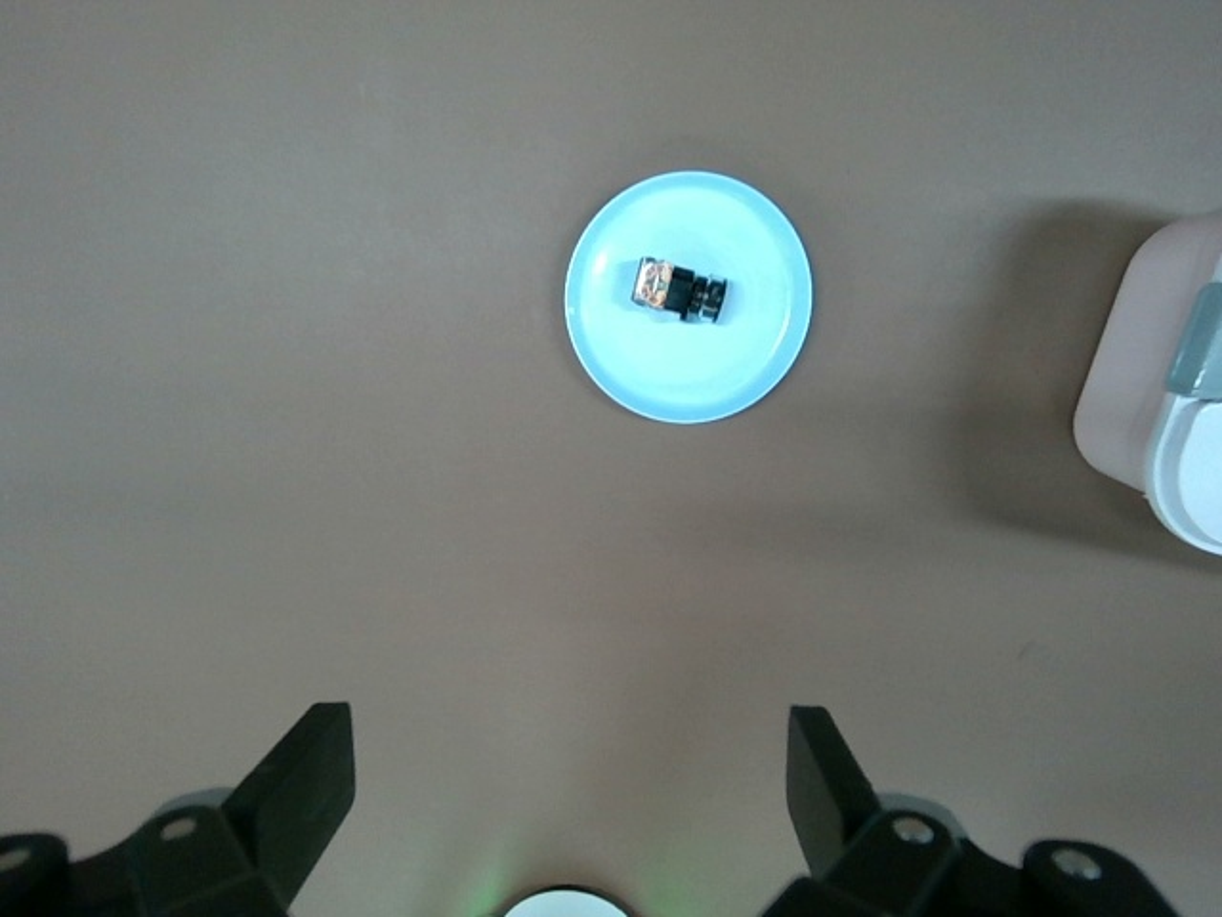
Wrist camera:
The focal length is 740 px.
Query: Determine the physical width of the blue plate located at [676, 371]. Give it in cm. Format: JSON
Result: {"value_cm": 18.6}
